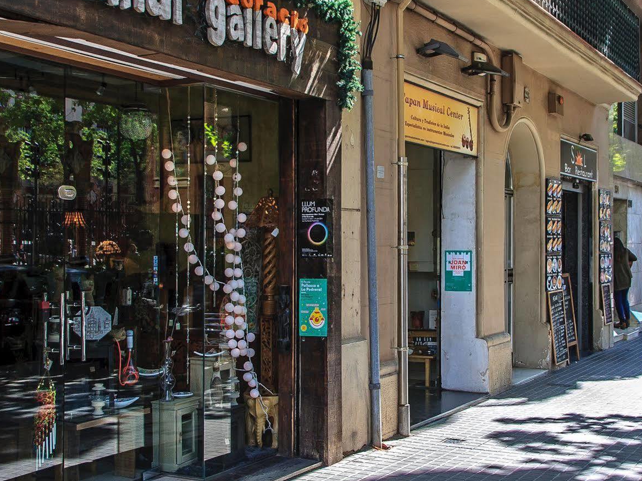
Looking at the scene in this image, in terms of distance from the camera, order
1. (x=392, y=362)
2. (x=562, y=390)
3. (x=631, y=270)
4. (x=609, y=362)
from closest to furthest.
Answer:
(x=392, y=362), (x=562, y=390), (x=609, y=362), (x=631, y=270)

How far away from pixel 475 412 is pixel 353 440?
2335mm

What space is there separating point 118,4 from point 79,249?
9.09 feet

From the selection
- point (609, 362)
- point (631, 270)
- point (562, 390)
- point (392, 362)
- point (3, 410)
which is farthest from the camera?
point (631, 270)

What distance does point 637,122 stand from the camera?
19266 millimetres

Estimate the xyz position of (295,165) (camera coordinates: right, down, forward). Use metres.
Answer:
(-0.21, -0.64, 7.28)

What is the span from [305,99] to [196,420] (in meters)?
2.73

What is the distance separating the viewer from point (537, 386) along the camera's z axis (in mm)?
10998

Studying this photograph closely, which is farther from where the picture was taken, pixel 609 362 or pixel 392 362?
pixel 609 362

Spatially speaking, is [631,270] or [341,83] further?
[631,270]

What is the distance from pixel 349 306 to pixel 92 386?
216cm

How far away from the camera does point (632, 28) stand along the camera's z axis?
14.4 meters

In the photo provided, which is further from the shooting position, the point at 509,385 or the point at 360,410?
the point at 509,385

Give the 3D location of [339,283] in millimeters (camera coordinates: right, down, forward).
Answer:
(162, 359, 7226)

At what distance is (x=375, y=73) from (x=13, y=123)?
10.4 ft

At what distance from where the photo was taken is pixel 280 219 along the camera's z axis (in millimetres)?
7357

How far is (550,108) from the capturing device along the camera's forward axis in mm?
12422

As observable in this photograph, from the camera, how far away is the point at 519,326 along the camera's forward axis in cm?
1233

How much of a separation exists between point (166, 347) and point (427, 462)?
235 cm

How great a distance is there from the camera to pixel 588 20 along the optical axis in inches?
487

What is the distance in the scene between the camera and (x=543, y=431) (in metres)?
8.37

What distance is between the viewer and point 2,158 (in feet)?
22.5

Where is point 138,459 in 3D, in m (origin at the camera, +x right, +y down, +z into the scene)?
(-1.38, 1.66, 6.77)
